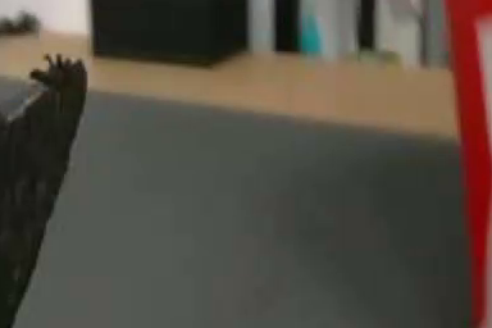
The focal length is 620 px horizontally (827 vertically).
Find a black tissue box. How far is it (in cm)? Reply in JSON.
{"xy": [186, 16], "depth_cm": 83.3}
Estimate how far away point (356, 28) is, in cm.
154.6
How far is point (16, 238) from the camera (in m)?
0.10
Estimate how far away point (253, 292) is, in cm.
37.6
